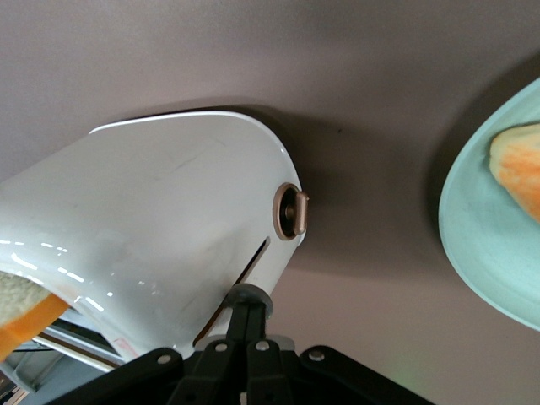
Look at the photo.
closer to camera (point (443,125) vs point (151,348)) ... Point (151,348).
far object the bronze-ringed dial located at (291,212) vs point (51,127) ... Point (51,127).
nearest pick (point (252,88), point (300,261)) ... Point (252,88).
viewer distance to point (373,359) ... 365 millimetres.
Distance (point (443,125), the bronze-ringed dial located at (291,212)) ... 107 millimetres.
distance from camera to point (25,166) ... 446 millimetres.
